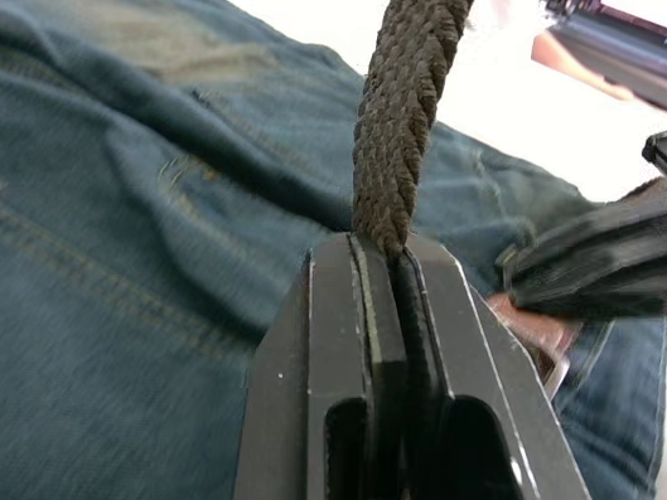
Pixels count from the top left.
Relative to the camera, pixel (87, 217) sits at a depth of 18.0cm.
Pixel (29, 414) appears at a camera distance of 12.6cm.
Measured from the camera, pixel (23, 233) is 16.8cm away.
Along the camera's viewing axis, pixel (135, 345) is 14.9cm out.
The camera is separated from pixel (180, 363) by 14.7cm.
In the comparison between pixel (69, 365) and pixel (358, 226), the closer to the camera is pixel (358, 226).
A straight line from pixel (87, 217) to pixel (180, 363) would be 7.2cm long.
